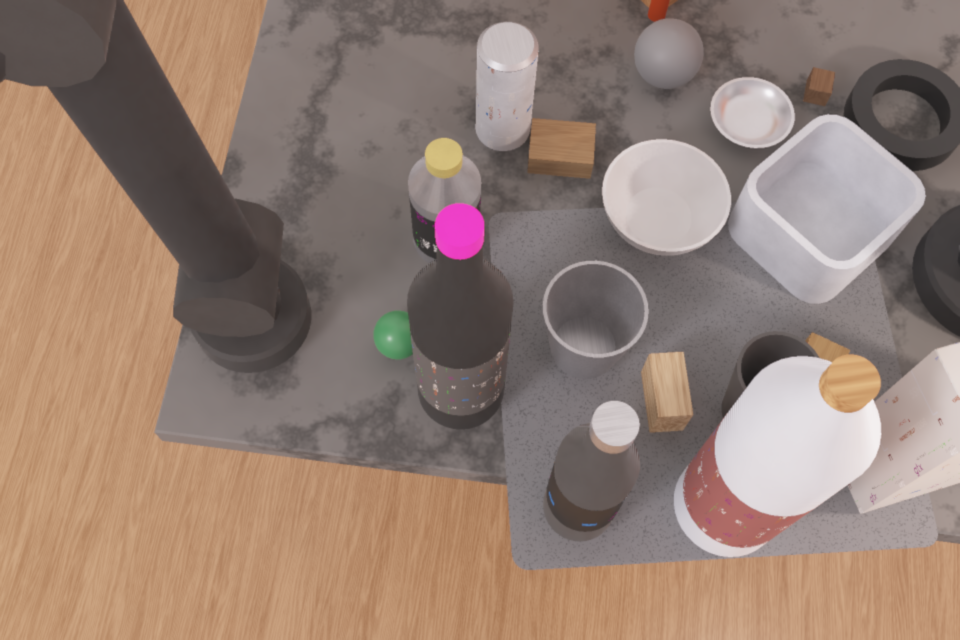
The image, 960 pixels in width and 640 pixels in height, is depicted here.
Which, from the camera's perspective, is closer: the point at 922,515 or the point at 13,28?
the point at 13,28

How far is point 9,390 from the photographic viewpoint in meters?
1.85

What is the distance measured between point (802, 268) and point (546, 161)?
0.828 ft

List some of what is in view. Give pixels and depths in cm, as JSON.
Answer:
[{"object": "can", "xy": [505, 85], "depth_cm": 90.2}, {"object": "bottle", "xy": [780, 452], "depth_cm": 63.5}]

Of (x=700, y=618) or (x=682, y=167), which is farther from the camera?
(x=700, y=618)

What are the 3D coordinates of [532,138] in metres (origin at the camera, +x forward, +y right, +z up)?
(0.980, 0.050, 0.172)

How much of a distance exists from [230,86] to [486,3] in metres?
1.17

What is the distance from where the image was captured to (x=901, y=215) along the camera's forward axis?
0.90 m

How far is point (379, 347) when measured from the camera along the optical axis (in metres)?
0.89

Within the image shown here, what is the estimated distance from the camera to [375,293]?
3.096ft

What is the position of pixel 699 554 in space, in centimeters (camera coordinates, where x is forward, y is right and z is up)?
(85.5, 18.1, -19.4)

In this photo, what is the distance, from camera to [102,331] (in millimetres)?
1899

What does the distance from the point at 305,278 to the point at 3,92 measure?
146.8cm

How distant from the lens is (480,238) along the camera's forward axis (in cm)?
63.2

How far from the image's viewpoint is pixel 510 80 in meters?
0.90

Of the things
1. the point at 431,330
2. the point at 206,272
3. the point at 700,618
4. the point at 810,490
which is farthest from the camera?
the point at 700,618

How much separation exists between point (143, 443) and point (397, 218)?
40.74 inches

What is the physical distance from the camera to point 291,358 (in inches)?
36.14
